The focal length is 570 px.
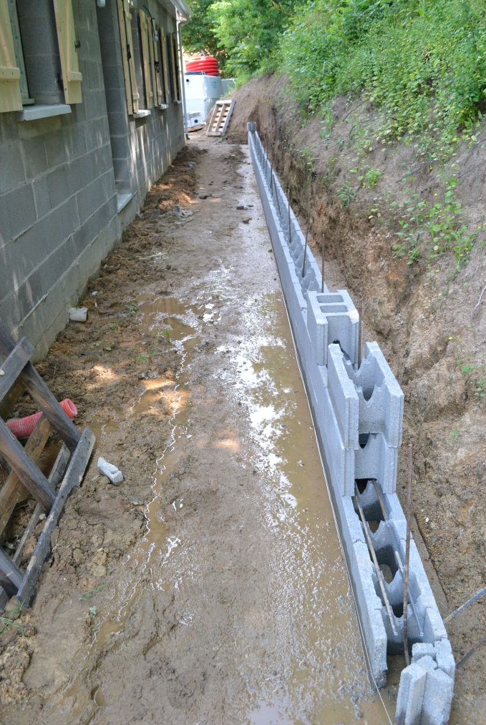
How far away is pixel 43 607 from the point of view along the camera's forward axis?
2.92 metres

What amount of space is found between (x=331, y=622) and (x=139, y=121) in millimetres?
9741

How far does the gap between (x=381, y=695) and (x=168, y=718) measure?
933mm

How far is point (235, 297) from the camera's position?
22.4ft

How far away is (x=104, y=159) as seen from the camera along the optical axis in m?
7.63

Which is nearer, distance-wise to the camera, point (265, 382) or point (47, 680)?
point (47, 680)

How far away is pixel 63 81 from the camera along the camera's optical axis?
5618 millimetres

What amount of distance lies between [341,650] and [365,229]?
403 centimetres

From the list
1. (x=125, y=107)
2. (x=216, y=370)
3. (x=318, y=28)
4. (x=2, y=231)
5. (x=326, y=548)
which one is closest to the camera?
(x=326, y=548)

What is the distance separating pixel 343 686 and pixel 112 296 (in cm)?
522

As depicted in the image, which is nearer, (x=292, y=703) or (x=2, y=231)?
(x=292, y=703)

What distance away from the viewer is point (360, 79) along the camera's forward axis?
7.50 metres

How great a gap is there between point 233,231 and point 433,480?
279 inches

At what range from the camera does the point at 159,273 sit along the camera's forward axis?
7.58 metres

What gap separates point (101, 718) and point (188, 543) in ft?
3.45

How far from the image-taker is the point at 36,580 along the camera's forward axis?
3.02 m

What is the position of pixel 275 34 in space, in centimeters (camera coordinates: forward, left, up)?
(1955, -114, 1134)

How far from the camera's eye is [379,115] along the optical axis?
646 centimetres

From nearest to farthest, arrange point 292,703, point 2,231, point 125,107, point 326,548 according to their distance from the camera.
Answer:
1. point 292,703
2. point 326,548
3. point 2,231
4. point 125,107

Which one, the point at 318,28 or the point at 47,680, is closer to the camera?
the point at 47,680

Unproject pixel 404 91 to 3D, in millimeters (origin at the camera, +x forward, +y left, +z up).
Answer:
(5886, -1682, 2825)

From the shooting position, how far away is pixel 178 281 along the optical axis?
24.1 feet

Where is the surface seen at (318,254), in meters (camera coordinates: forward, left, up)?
(7.27, -0.96, 1.39)
